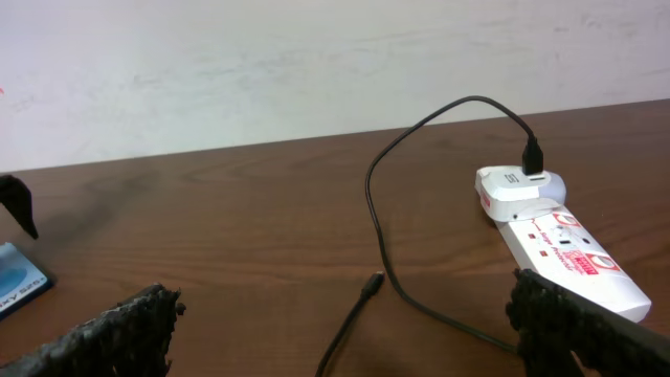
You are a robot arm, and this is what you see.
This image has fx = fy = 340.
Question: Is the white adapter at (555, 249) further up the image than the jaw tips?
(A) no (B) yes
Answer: (B) yes

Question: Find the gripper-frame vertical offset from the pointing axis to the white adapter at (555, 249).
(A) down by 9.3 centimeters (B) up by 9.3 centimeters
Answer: (A) down by 9.3 centimeters

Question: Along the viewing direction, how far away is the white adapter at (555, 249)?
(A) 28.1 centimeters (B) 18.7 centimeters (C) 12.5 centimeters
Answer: (A) 28.1 centimeters

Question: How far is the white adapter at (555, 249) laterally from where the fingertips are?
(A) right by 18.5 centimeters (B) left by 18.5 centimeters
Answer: (A) right by 18.5 centimeters

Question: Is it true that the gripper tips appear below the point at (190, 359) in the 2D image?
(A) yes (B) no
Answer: (B) no

